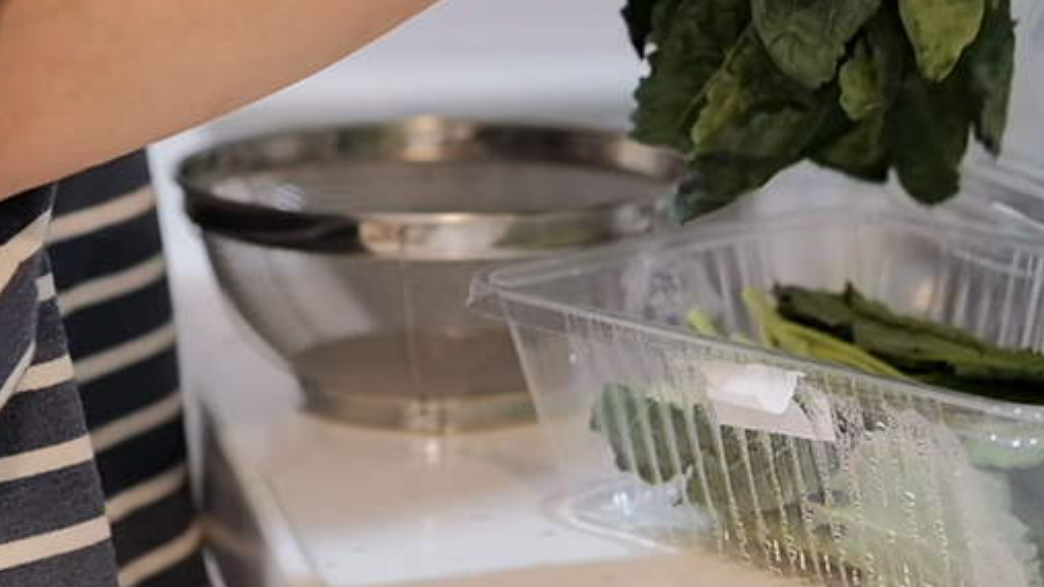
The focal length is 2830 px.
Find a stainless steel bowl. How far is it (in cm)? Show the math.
Location: (408, 250)
Endpoints: (223, 287), (668, 200)
Size in pixels = √((668 − 223)² + (287 − 200)²) = 453 px
Actual size ≈ 17.0 cm
Depth = focal length × actual size / size in pixels = 2830 × 17.0 / 453 = 106.2 cm
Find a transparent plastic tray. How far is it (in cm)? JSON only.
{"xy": [942, 452], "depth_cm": 84.4}
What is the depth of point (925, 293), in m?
1.05
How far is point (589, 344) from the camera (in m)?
0.94
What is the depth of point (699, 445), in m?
0.91
